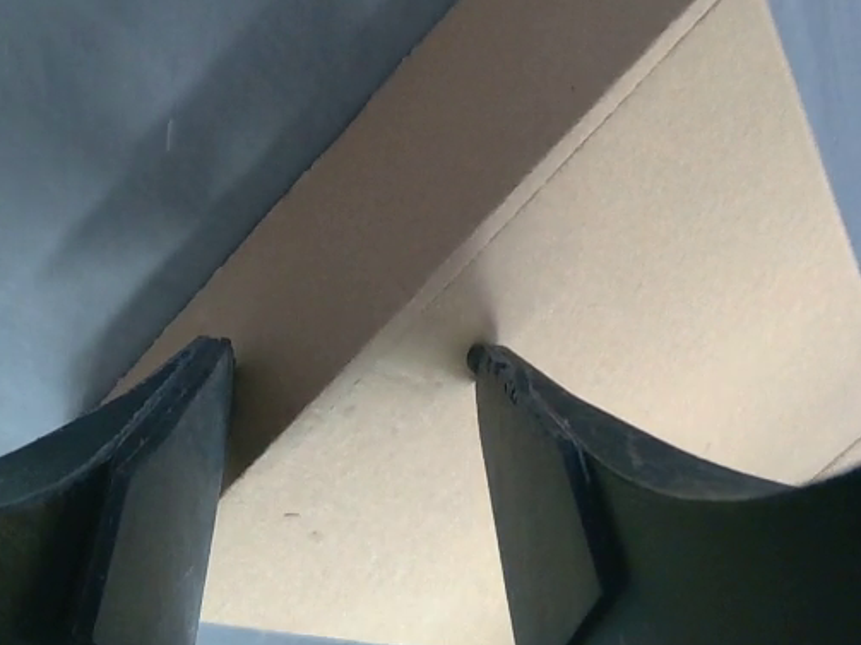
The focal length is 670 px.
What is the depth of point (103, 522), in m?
0.073
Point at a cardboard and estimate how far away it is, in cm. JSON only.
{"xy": [582, 182], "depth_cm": 13.1}
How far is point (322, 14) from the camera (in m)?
0.155
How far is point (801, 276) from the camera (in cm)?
18.6
